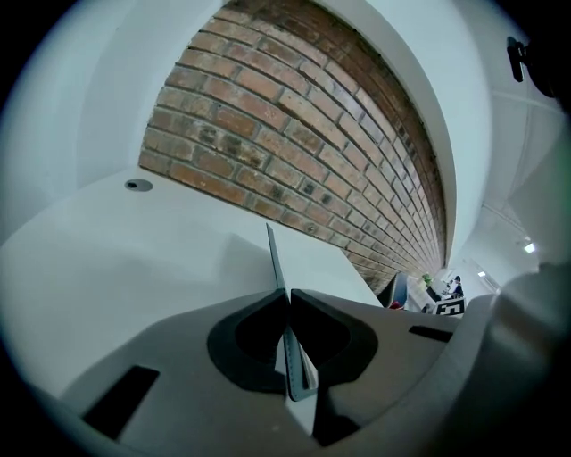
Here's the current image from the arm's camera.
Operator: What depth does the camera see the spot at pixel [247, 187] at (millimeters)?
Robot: 371 mm.
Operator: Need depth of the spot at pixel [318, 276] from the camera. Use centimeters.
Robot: 30.8 cm.
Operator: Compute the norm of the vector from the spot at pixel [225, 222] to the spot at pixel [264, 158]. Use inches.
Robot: 7.8 in.
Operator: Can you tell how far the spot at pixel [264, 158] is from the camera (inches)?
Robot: 13.4 in.
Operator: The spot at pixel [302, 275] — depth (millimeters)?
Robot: 280 mm.
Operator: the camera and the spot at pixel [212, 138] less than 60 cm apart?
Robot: Yes.
